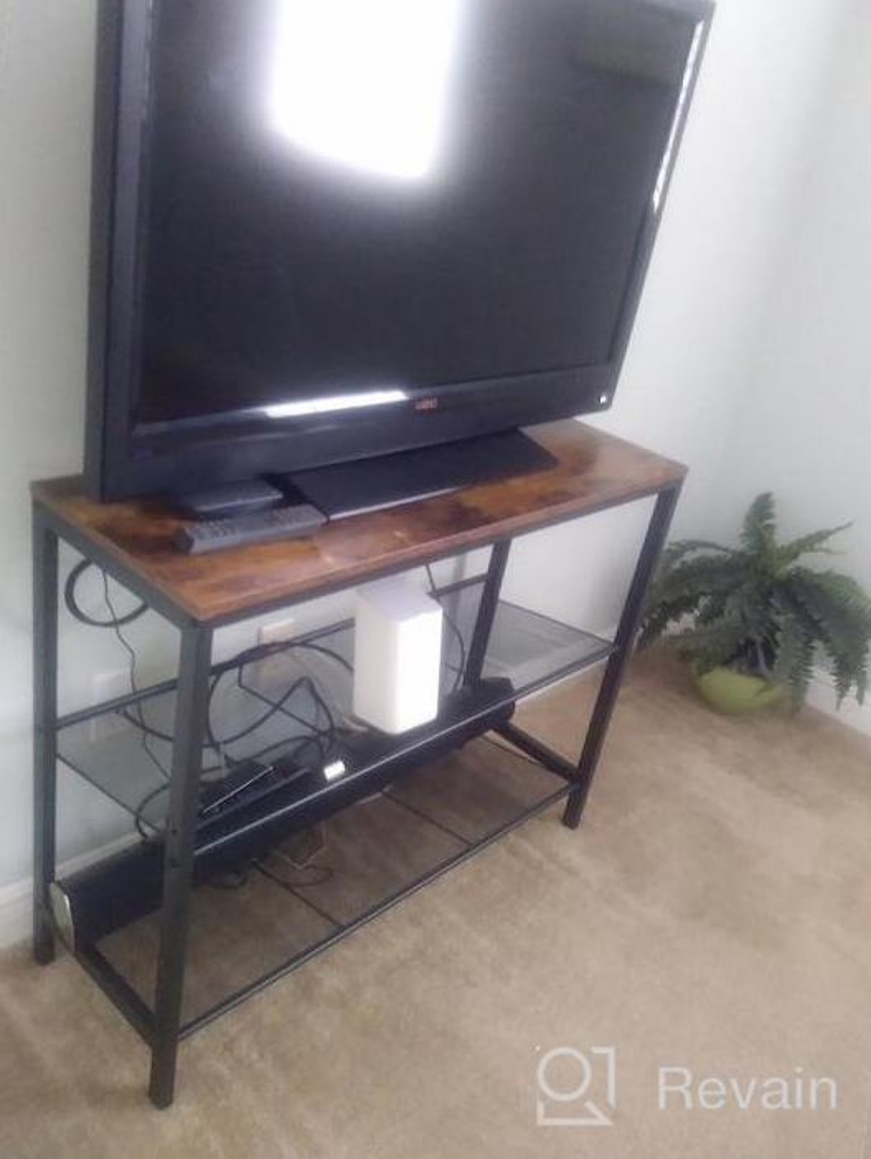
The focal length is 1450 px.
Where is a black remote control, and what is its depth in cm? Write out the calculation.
Pixel: (249, 529)
Edge pixels: (177, 542), (324, 517)
Size in pixels = √((324 - 177)² + (542 - 517)²) = 149 px
Actual size ≈ 18.8 cm
Depth = focal length · actual size / size in pixels = 1450 · 18.8 / 149 = 183.0 cm
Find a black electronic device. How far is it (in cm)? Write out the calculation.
Pixel: (269, 811)
Edge pixels: (55, 920), (510, 692)
Size in pixels = √((510 - 55)² + (920 - 692)²) = 509 px
Actual size ≈ 74.3 cm
Depth = focal length · actual size / size in pixels = 1450 · 74.3 / 509 = 211.7 cm
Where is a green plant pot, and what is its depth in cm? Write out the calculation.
Pixel: (736, 690)
Edge pixels: (693, 682), (782, 699)
Size in pixels = √((782 - 693)² + (699 - 682)²) = 91 px
Actual size ≈ 19.3 cm
Depth = focal length · actual size / size in pixels = 1450 · 19.3 / 91 = 307.5 cm
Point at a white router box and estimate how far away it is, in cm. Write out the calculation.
Pixel: (396, 656)
Edge pixels: (396, 578), (398, 732)
Size in pixels = √((398 - 396)² + (732 - 578)²) = 154 px
Actual size ≈ 22.8 cm
Depth = focal length · actual size / size in pixels = 1450 · 22.8 / 154 = 214.7 cm
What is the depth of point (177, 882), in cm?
186.1
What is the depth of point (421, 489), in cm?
203.4
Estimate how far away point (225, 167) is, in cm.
171.3
